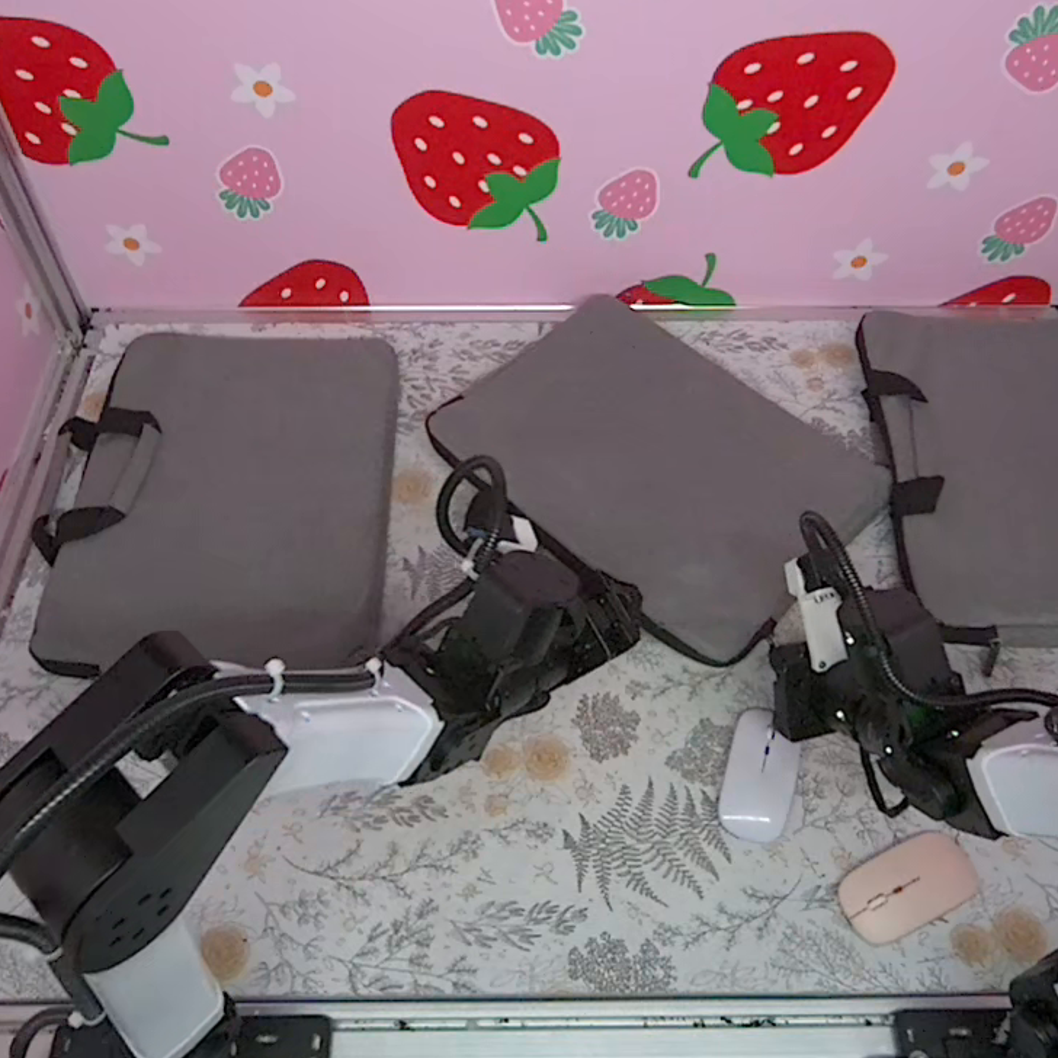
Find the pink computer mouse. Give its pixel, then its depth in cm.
(910, 885), 81.9 cm
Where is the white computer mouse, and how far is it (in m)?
(757, 811), 0.868 m
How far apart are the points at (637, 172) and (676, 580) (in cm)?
43.9
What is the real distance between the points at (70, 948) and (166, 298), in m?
0.915
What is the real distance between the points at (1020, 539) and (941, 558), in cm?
7.7
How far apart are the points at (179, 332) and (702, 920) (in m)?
0.822
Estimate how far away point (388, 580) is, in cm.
101.1
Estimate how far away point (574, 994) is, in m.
0.791
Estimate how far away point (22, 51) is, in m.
1.006
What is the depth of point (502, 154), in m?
1.114
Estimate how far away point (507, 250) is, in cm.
119.6
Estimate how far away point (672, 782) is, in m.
0.892
